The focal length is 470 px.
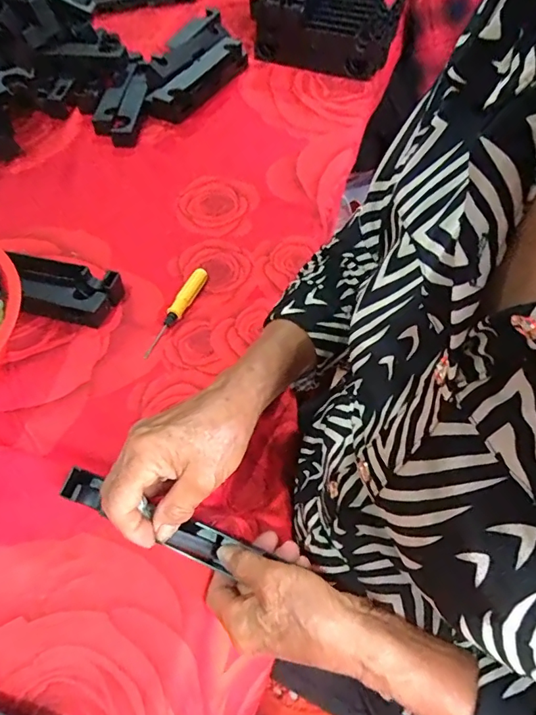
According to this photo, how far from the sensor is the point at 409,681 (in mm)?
239

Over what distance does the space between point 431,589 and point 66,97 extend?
780mm

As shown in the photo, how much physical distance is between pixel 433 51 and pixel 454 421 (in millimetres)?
903

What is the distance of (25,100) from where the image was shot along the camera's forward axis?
65.1 cm

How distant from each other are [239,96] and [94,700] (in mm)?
787

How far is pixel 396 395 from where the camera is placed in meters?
0.252

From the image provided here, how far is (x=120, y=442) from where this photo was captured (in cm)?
40.1

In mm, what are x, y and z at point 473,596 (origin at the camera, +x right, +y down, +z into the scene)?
(86, 100, 194)

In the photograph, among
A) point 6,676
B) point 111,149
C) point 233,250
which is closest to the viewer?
point 6,676

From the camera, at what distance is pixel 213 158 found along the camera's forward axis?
655mm

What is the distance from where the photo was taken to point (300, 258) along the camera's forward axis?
21.58 inches

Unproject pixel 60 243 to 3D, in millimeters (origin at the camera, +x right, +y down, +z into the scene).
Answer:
(-243, -133, 547)

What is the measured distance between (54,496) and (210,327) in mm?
217

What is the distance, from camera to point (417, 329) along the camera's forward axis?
0.792ft

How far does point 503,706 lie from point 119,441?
0.317m

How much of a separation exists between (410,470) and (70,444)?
0.956ft

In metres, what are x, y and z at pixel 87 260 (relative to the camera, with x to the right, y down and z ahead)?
(-0.204, -0.109, 0.530)

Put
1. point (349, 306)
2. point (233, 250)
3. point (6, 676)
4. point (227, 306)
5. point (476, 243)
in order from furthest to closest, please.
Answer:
point (233, 250), point (227, 306), point (349, 306), point (6, 676), point (476, 243)

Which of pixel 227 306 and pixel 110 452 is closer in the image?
pixel 110 452

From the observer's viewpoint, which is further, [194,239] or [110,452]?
[194,239]

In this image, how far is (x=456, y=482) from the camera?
0.202m

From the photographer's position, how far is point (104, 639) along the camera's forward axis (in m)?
0.301

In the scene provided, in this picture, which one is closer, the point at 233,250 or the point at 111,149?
the point at 233,250
